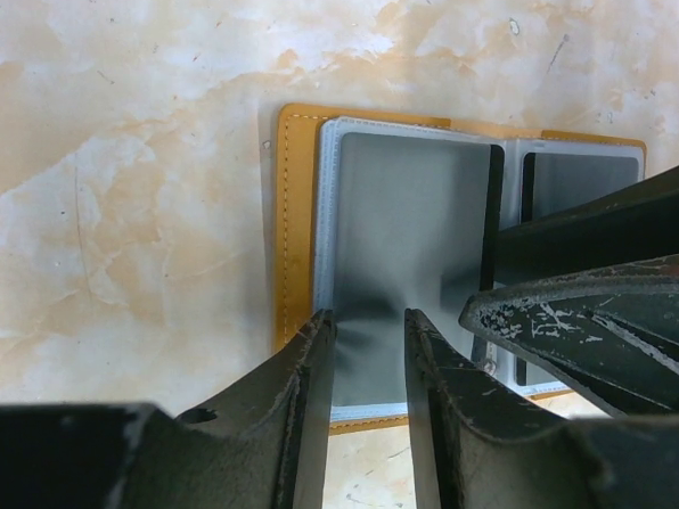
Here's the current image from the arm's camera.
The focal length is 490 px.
[INFO] the spot at pixel (185, 80) camera distance: 0.138 metres.
[INFO] the spot at pixel (22, 326) camera distance: 0.129 metres.
[INFO] the spot at pixel (80, 190) camera distance: 0.131 metres.
[INFO] the spot at pixel (653, 351) camera distance: 0.120 metres.
[INFO] the spot at pixel (626, 334) camera distance: 0.122 metres.
[INFO] the spot at pixel (138, 346) camera distance: 0.139 metres.
[INFO] camera range to the spot at pixel (120, 44): 0.132 metres.
[INFO] direct distance the spot at pixel (80, 190)–the spot at pixel (22, 326): 0.038 metres.
